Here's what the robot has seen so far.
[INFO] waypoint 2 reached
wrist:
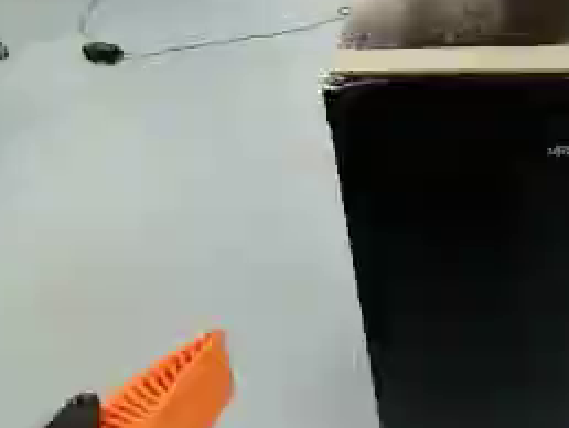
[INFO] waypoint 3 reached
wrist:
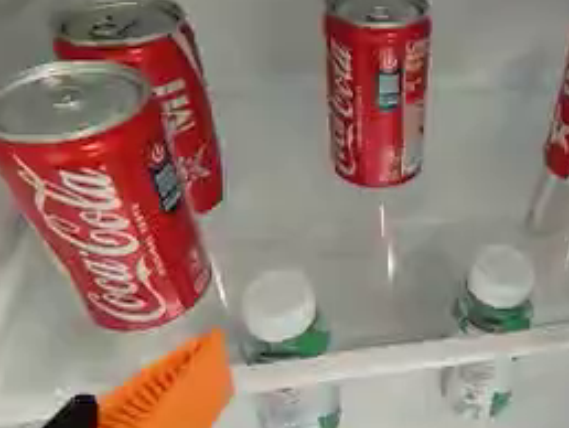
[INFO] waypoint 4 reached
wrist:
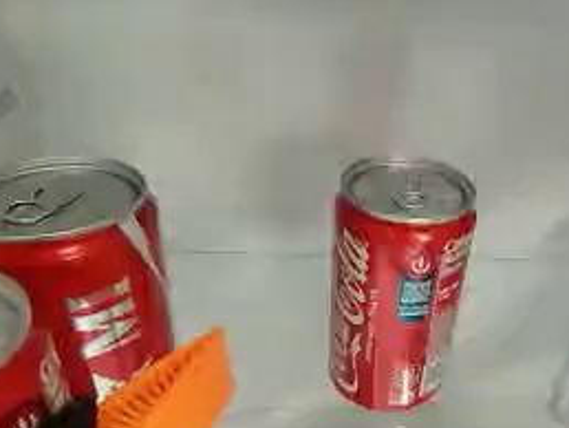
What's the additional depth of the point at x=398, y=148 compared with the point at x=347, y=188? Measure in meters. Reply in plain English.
Compared with the point at x=347, y=188, the point at x=398, y=148 is farther from the lens by 0.116 m.

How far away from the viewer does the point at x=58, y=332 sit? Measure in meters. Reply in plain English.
The picture puts the point at x=58, y=332 at a depth of 0.191 m.

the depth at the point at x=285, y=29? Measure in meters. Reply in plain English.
The point at x=285, y=29 lies at roughly 0.298 m from the camera.

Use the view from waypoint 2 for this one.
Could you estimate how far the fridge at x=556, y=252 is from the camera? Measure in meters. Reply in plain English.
The distance between the lens and the fridge at x=556, y=252 is 0.508 m.

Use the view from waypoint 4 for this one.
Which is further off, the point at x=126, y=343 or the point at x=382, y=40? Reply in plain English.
Comparing the point at x=382, y=40 and the point at x=126, y=343, the more distant object is the point at x=382, y=40.

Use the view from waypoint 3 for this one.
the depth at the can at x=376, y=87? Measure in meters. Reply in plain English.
The distance between the lens and the can at x=376, y=87 is 0.273 m.

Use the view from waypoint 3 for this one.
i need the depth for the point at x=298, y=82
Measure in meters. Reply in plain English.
The picture puts the point at x=298, y=82 at a depth of 0.431 m.

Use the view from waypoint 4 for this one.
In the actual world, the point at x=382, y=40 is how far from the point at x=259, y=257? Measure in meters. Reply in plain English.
distance from the point at x=382, y=40 to the point at x=259, y=257 is roughly 0.161 m

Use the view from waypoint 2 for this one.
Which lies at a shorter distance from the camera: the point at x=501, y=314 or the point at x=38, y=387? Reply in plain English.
Of the point at x=501, y=314 and the point at x=38, y=387, the one in front from the camera's view is the point at x=501, y=314.

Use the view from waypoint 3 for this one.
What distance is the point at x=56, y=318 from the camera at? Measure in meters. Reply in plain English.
The distance from the camera to the point at x=56, y=318 is 0.310 m.

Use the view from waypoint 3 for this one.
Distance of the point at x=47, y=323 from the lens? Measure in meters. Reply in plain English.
Along the camera's viewing axis, the point at x=47, y=323 is 0.305 m out.

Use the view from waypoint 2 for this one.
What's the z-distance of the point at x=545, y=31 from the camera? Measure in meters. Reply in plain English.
The point at x=545, y=31 has a depth from the camera of 0.504 m.

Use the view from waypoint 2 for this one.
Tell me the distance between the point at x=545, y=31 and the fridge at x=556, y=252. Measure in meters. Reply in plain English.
The estimated distance from the fridge at x=556, y=252 to the point at x=545, y=31 is 0.234 m.

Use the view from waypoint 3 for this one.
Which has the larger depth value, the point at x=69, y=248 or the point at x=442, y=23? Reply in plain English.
Out of the point at x=69, y=248 and the point at x=442, y=23, the one further from the camera is the point at x=442, y=23.

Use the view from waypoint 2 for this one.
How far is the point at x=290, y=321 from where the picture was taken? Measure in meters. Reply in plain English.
The distance between the lens and the point at x=290, y=321 is 1.295 m.

